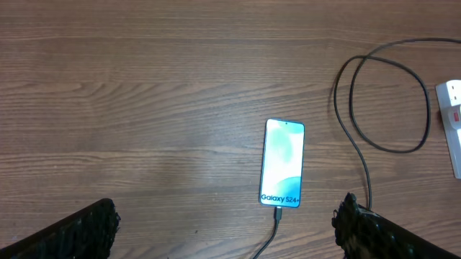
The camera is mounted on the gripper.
Moving the phone over to the white adapter requires a horizontal shift in the frame to the right.
Sliding the phone over to the white adapter would move it in the image in this vertical direction: up.
